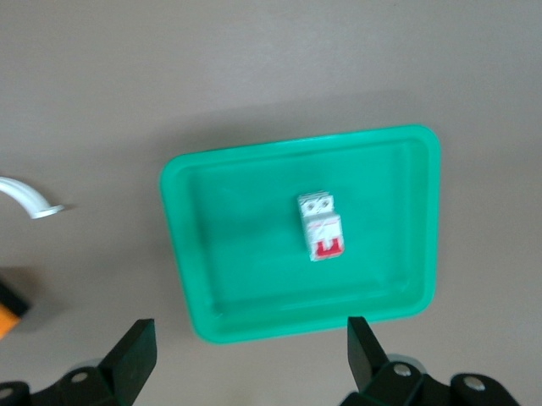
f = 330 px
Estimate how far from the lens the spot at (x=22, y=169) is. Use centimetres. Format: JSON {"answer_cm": 38.7}
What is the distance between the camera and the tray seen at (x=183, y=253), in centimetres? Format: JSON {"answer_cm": 40.9}
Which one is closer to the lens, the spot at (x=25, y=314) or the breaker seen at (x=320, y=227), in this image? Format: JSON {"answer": "breaker seen at (x=320, y=227)"}
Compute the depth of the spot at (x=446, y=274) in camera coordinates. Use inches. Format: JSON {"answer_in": 18.6}
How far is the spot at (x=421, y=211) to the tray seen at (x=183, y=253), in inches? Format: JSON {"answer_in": 12.1}
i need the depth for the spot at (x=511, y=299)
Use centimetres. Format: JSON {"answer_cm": 49.4}
